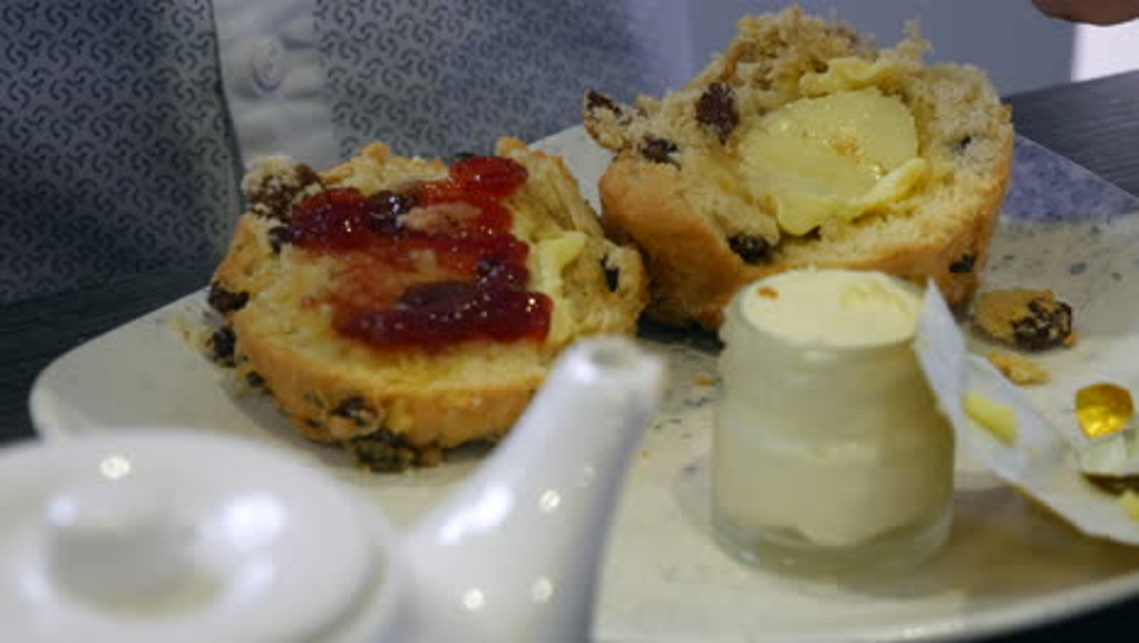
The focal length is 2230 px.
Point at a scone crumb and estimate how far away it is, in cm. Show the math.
Location: (1025, 317)
Opposite edges: (974, 308), (1072, 330)
Size in pixels = √((1072 − 974)² + (330 − 308)²) = 100 px
Physical size ≈ 1.8 cm
Distance = focal length × physical size / size in pixels = 2230 × 1.8 / 100 = 40.1 cm
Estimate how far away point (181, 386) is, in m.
0.394
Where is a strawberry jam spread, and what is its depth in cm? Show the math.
Location: (427, 259)
Opposite edges: (288, 235), (548, 298)
Size in pixels = √((548 − 288)² + (298 − 235)²) = 268 px
Physical size ≈ 4.7 cm
Distance = focal length × physical size / size in pixels = 2230 × 4.7 / 268 = 39.1 cm
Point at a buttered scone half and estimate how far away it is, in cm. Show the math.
Location: (414, 295)
Opposite edges: (210, 339), (638, 261)
Size in pixels = √((638 − 210)² + (339 − 261)²) = 435 px
Physical size ≈ 7.5 cm
Distance = focal length × physical size / size in pixels = 2230 × 7.5 / 435 = 38.4 cm
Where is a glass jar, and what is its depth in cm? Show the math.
Location: (828, 427)
Opposite edges: (811, 271), (845, 568)
Size in pixels = √((845 − 811)² + (568 − 271)²) = 299 px
Physical size ≈ 4.5 cm
Distance = focal length × physical size / size in pixels = 2230 × 4.5 / 299 = 33.6 cm
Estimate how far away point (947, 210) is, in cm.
41.2
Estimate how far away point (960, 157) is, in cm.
42.4
